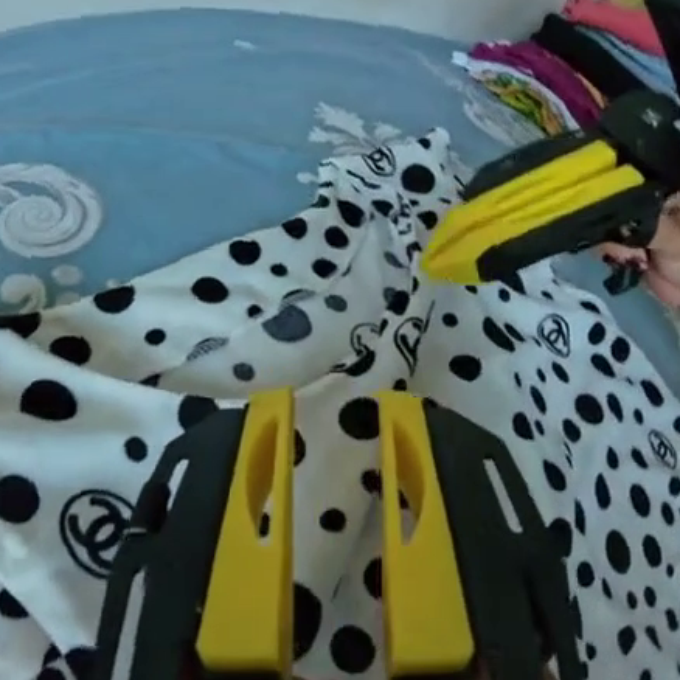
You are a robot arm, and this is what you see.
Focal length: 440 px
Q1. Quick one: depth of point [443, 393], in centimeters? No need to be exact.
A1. roughly 25 cm

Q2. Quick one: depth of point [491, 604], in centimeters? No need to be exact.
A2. roughly 6 cm

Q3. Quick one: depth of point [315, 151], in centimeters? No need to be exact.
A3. roughly 38 cm

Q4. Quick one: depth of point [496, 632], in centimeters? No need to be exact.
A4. roughly 6 cm

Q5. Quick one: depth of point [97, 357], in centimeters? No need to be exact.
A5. roughly 20 cm

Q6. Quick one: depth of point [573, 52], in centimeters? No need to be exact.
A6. roughly 90 cm

